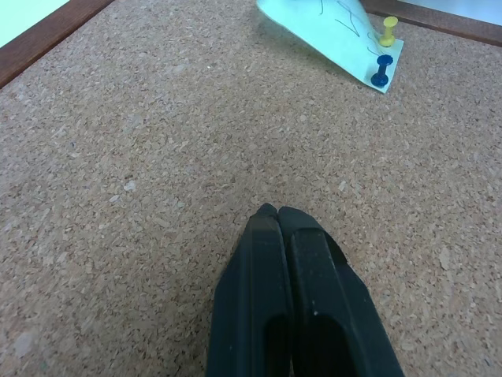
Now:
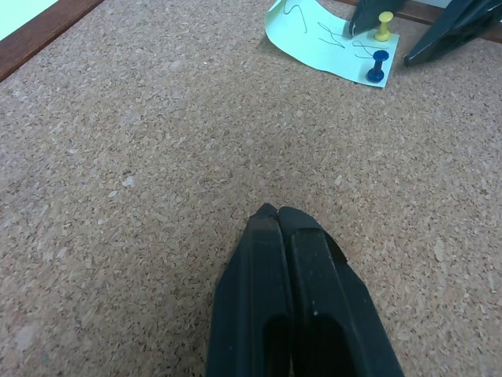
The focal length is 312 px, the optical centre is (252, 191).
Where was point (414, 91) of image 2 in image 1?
[418, 96]
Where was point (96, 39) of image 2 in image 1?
[100, 43]
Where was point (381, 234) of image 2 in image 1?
[385, 241]
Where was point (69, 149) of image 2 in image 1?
[71, 153]
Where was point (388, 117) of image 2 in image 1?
[392, 122]
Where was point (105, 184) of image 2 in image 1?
[106, 189]
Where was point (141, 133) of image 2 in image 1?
[143, 137]
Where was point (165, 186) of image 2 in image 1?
[167, 191]
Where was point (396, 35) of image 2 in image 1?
[401, 41]
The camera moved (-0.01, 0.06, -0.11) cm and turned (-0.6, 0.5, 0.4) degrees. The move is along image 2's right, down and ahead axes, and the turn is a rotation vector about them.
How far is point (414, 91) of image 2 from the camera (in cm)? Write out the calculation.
Same point in image 1: (418, 96)
Lens distortion: small
Corrected for the turn = (418, 96) rotated by (0.6, -0.5, -0.4) degrees = (414, 92)
Parallax in y = 92 - 91 = 1 px, too small to triangulate
Estimated depth ≈ 14.6 cm
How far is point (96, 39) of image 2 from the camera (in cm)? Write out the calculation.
Same point in image 1: (100, 43)
Lens distortion: small
Corrected for the turn = (100, 43) rotated by (0.6, -0.5, -0.4) degrees = (95, 39)
Parallax in x = 95 - 96 = -1 px, too small to triangulate
Estimated depth ≈ 15.2 cm
